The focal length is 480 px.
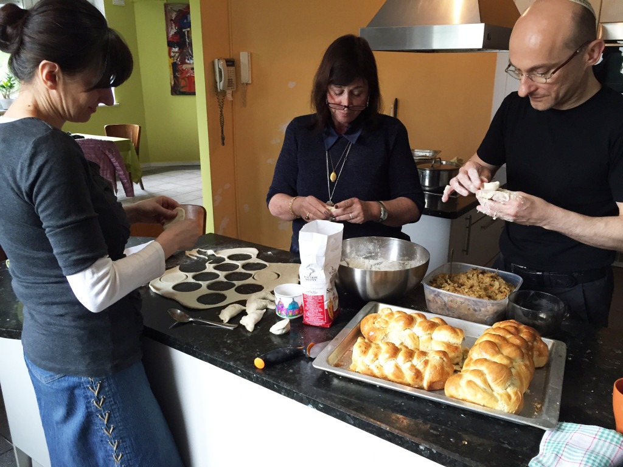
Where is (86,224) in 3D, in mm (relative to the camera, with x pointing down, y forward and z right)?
(-17, 926, -435)

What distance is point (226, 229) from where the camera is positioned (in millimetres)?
3471

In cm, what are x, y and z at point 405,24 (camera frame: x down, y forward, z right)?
(-76, 173, 34)

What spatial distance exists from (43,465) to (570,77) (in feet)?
6.81

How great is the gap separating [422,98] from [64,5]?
140 inches

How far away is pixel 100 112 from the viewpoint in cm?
745

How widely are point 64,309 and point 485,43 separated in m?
1.44

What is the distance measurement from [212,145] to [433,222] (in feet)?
5.00

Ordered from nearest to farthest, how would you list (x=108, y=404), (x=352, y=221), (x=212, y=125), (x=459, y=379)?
(x=459, y=379) < (x=108, y=404) < (x=352, y=221) < (x=212, y=125)

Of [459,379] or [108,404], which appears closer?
[459,379]

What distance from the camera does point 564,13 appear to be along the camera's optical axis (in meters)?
1.29

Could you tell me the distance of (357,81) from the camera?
1751 mm

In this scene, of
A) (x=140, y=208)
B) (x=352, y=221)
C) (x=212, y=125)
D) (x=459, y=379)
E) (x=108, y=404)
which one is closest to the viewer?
(x=459, y=379)

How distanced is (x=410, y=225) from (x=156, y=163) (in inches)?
271

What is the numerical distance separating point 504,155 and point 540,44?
48 centimetres

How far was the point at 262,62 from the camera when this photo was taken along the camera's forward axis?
3318 millimetres

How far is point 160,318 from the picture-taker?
4.39 ft

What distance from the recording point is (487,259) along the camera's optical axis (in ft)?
10.8

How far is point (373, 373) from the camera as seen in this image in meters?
1.02

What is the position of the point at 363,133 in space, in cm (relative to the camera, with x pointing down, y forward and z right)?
(-39, 187, 20)

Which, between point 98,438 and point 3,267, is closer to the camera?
point 98,438

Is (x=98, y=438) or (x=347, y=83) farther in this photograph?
(x=347, y=83)

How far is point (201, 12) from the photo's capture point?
290 centimetres
